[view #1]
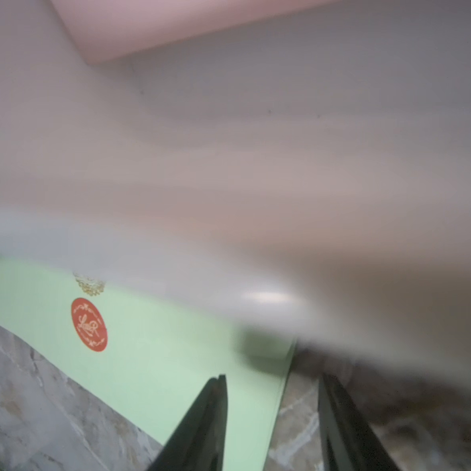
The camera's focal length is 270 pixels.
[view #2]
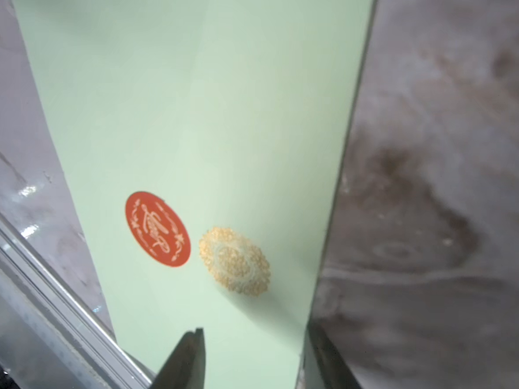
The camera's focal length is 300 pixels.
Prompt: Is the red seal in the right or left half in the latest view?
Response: left

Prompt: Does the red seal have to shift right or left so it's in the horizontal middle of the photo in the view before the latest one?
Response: right

